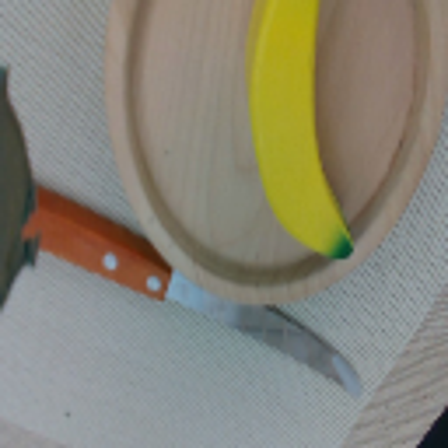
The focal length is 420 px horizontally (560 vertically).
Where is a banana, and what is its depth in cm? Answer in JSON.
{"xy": [299, 120], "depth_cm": 14.1}
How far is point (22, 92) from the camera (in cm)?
16.6
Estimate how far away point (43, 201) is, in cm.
17.5
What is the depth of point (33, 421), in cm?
22.9
